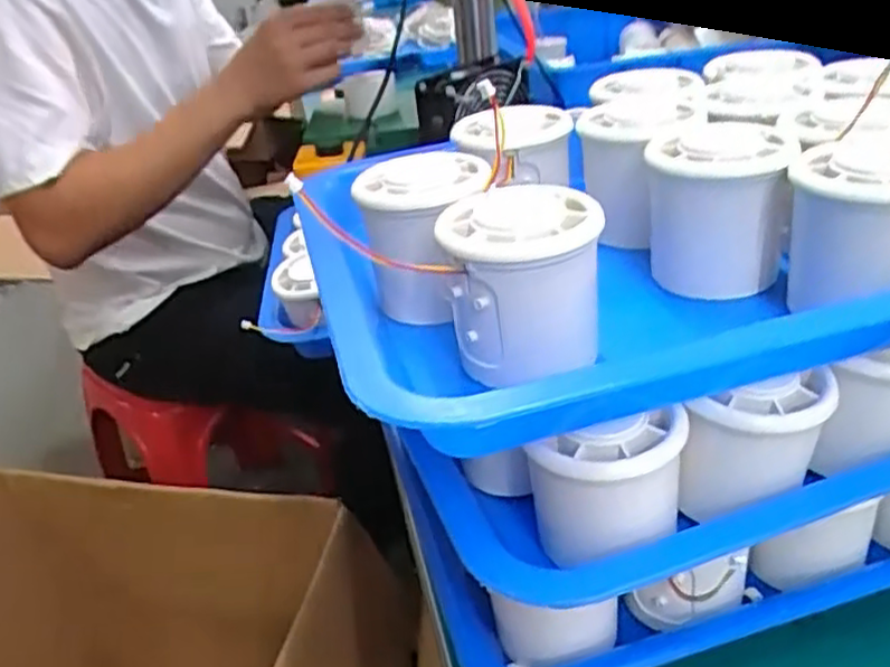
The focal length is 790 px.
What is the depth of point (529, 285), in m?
0.261
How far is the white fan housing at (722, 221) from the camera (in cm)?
33.6
